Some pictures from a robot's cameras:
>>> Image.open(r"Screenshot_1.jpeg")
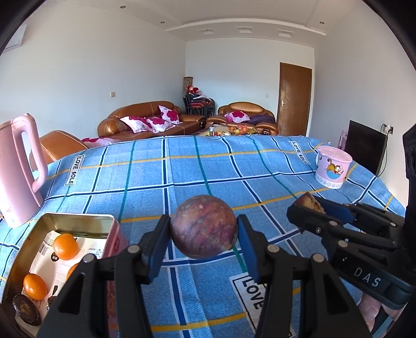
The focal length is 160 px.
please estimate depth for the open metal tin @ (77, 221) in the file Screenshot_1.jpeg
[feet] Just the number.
0.5
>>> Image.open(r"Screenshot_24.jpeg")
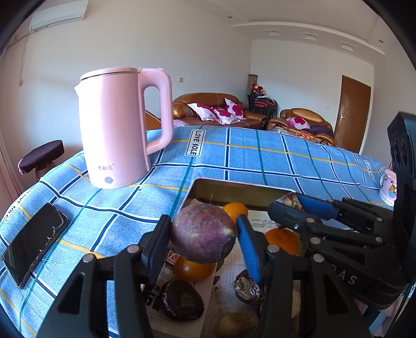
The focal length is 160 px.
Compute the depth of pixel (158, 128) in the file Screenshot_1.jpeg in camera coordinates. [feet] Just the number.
7.5
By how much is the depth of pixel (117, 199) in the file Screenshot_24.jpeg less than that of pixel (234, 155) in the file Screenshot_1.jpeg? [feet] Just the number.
0.5
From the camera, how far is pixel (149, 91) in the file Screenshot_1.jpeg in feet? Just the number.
9.2
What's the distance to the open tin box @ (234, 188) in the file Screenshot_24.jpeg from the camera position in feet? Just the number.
0.7
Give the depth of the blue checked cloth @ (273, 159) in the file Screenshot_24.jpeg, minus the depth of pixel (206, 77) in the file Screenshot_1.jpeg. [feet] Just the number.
-11.0
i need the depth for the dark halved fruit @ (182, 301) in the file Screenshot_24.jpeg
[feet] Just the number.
0.3
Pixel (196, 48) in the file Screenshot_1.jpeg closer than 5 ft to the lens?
no
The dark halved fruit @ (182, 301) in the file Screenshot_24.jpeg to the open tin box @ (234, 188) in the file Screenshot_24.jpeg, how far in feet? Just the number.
0.5
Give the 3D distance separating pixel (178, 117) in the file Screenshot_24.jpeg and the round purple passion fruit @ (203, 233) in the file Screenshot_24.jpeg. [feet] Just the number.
7.5
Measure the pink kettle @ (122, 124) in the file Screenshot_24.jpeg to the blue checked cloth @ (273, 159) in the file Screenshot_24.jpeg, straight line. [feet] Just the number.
1.1
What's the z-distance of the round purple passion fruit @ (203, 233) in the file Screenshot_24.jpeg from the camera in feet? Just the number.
0.3
